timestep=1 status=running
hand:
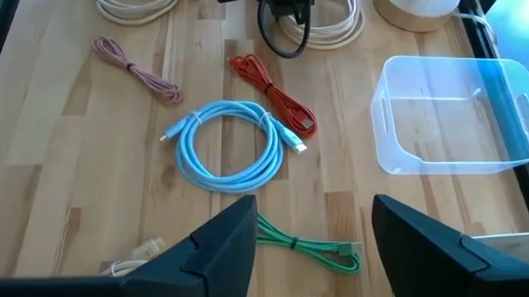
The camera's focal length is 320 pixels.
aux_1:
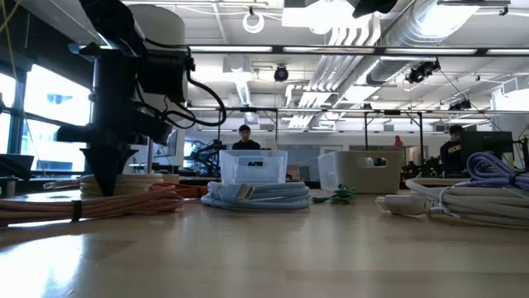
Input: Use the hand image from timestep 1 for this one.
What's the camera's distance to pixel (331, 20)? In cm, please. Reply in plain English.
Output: Estimated at 52.3 centimetres.
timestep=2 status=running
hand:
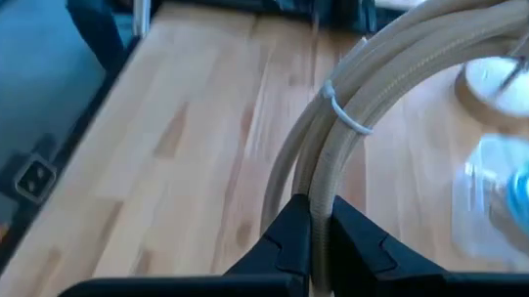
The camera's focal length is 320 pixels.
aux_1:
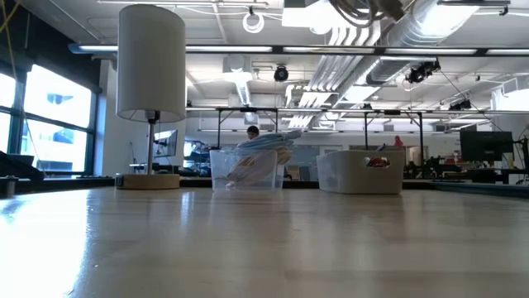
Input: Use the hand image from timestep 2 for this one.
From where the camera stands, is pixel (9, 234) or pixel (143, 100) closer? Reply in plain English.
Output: That's pixel (9, 234).
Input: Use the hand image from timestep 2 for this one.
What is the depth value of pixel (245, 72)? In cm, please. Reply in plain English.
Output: The depth is 55.4 centimetres.
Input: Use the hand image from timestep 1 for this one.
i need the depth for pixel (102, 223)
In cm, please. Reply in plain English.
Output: Estimated at 39.1 centimetres.
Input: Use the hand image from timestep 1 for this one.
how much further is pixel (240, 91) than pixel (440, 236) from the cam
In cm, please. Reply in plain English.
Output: Around 39.4 centimetres deeper.
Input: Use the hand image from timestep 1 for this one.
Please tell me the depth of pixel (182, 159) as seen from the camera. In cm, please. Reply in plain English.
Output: Maybe 40.8 centimetres.
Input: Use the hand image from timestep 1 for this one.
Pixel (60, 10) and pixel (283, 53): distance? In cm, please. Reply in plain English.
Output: I get 35.6 centimetres.
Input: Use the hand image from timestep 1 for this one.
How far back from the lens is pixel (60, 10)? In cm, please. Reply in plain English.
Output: Maybe 51.8 centimetres.
